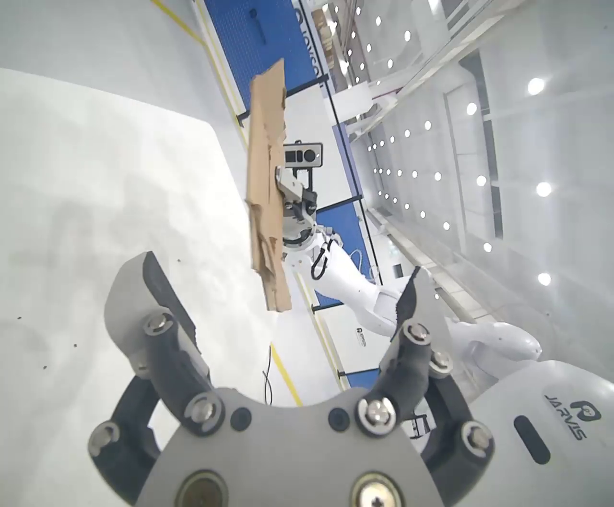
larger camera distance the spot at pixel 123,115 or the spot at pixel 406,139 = the spot at pixel 406,139
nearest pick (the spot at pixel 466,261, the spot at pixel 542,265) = the spot at pixel 542,265
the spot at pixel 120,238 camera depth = 0.28 m
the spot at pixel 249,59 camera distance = 2.53 m
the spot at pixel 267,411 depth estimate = 0.06 m
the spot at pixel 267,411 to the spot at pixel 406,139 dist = 7.36 m
